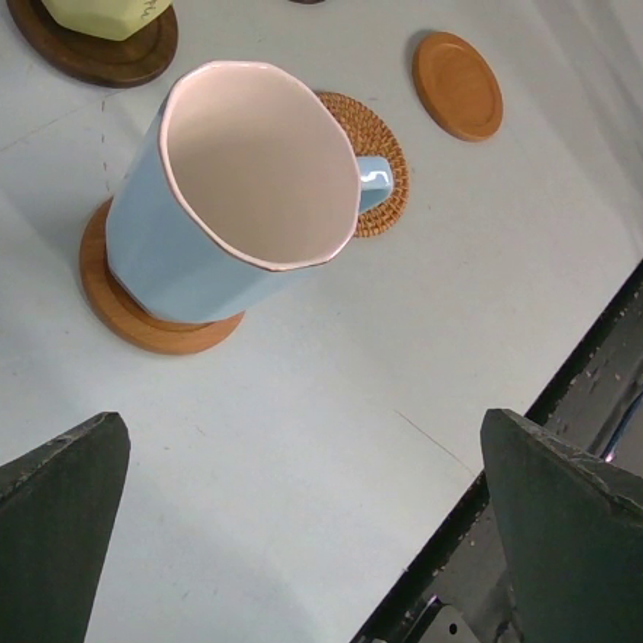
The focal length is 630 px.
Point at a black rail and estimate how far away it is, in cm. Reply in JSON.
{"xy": [618, 351], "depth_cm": 51.7}
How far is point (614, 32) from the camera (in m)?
0.653
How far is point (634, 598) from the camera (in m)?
0.081
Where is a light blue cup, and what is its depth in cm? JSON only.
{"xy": [248, 191], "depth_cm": 26.7}
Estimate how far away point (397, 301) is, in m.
0.404
